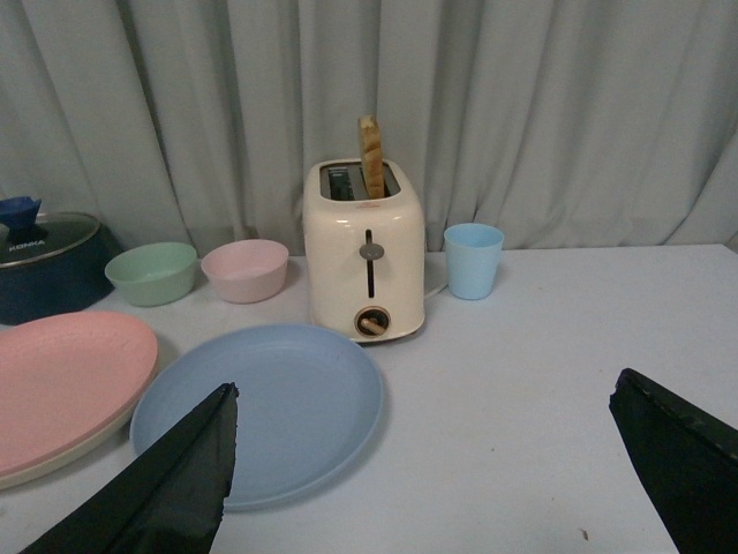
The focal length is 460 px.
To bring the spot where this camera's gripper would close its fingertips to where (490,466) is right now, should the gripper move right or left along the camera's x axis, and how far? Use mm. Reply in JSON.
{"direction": "right", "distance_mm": 96}

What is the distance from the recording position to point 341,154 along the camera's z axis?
63.0 cm

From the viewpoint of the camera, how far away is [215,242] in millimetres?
707

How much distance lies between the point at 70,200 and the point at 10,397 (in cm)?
30.8

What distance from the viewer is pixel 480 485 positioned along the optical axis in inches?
14.81

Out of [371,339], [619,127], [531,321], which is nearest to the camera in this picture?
[371,339]

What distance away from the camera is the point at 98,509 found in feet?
0.21

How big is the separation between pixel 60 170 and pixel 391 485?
23.52 inches

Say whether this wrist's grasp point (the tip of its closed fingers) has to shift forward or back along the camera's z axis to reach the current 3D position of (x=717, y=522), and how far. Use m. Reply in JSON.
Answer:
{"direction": "back", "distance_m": 0.026}

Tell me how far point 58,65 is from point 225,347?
38.8 cm

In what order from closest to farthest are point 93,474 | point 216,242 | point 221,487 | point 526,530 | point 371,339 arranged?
1. point 221,487
2. point 526,530
3. point 93,474
4. point 371,339
5. point 216,242

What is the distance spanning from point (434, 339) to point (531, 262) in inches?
9.85

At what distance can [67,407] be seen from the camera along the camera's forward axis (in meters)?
0.45

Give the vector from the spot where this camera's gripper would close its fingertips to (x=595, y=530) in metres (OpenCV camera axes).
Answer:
(0.162, 0.164, 0.242)

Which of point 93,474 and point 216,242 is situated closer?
point 93,474

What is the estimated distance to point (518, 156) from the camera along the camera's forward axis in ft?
2.11

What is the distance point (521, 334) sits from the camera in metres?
0.55

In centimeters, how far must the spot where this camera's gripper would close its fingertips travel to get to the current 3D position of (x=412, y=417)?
35.6

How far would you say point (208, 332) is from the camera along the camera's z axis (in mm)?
567

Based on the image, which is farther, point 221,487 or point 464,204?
point 464,204

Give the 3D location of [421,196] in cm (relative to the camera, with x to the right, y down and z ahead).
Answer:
(7.4, -12.2, 65.2)

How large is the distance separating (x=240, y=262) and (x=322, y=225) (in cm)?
25.3

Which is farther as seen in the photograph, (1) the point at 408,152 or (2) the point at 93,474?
(1) the point at 408,152

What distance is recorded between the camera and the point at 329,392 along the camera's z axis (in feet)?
1.51

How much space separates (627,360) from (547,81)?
0.36m

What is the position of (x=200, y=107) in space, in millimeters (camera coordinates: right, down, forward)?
(-214, -220, 576)

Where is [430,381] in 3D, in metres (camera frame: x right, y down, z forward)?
(0.064, 0.104, 0.482)
